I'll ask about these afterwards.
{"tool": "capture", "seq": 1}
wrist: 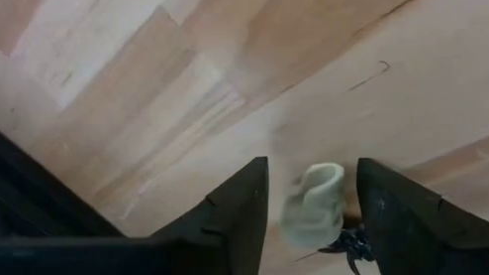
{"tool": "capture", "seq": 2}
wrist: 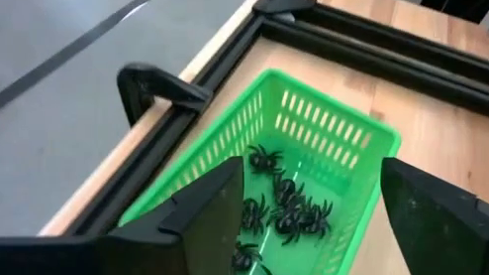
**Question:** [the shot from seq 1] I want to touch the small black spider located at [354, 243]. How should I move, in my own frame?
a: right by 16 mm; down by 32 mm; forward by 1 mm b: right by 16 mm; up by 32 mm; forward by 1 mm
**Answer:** a: right by 16 mm; down by 32 mm; forward by 1 mm

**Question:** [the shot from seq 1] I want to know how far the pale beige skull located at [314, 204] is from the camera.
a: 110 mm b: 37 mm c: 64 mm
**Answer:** a: 110 mm

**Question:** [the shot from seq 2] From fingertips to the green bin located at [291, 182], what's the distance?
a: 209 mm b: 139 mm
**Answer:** b: 139 mm

